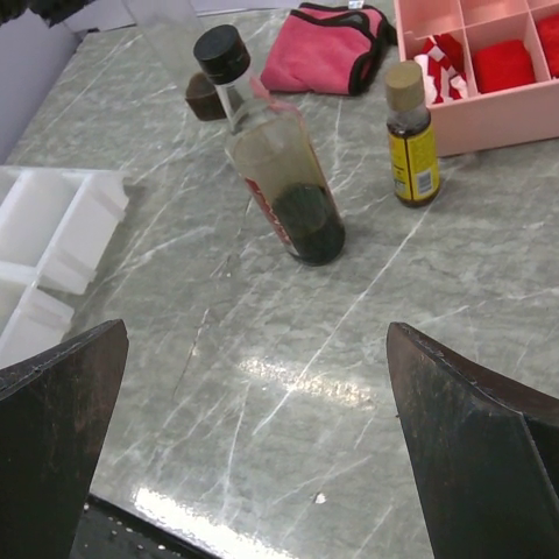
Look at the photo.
Depth to the small yellow-labelled bottle at (409,119), please.
1: 56.4 cm
2: 37.2 cm
2
2 cm of clearance, enough for the small yellow-labelled bottle at (409,119)?
1: No
2: Yes
1
I'd like the distance from the camera to the tall bottle at (269,150).
1: 33.6 cm
2: 60.2 cm
1
